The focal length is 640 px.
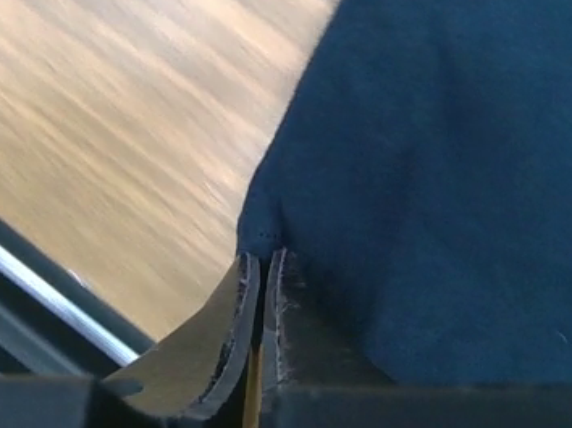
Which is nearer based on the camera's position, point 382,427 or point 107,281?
point 382,427

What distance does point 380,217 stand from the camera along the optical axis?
0.148 meters

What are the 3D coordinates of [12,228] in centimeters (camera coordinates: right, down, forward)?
(-7.3, 0.4, 17.1)

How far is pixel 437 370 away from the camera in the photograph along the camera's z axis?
6.05 inches

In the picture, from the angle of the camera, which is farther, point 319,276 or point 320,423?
point 319,276

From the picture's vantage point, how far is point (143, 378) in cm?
7.8

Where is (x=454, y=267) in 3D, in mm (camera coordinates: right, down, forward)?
(39, 12, 148)

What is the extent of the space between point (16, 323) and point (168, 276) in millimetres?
49

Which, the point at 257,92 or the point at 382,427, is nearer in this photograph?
the point at 382,427

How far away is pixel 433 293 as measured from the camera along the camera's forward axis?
15.0 cm

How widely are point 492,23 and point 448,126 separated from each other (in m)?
0.023

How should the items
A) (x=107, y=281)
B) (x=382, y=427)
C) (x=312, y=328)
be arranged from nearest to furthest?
1. (x=382, y=427)
2. (x=312, y=328)
3. (x=107, y=281)

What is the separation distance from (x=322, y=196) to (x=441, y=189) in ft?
0.089

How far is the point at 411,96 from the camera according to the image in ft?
0.452

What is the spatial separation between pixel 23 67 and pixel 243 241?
0.069m

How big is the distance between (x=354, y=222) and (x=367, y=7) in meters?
0.048

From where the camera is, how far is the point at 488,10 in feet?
0.420

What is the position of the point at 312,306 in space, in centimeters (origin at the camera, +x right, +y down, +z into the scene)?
(0.5, 1.5, 10.9)

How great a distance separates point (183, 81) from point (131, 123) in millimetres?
17

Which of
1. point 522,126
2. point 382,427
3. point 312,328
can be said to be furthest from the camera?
point 522,126

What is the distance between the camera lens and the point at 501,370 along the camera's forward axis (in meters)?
0.151

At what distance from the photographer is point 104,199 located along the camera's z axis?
0.160 metres

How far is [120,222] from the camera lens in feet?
0.526
